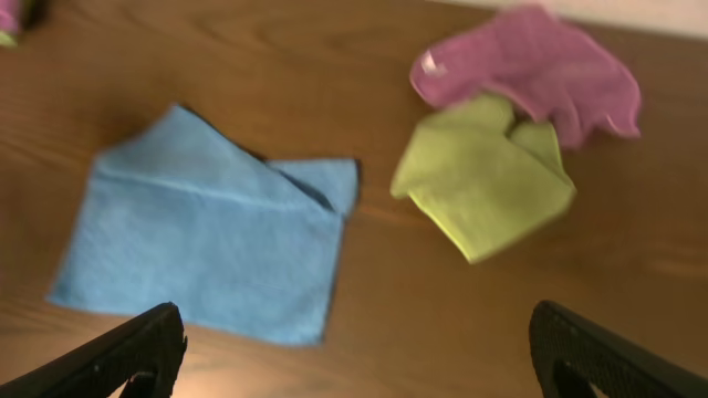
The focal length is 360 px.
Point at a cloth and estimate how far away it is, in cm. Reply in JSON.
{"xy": [207, 233], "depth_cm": 42.2}
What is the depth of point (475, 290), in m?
0.408
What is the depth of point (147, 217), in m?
0.427
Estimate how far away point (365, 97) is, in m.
0.477
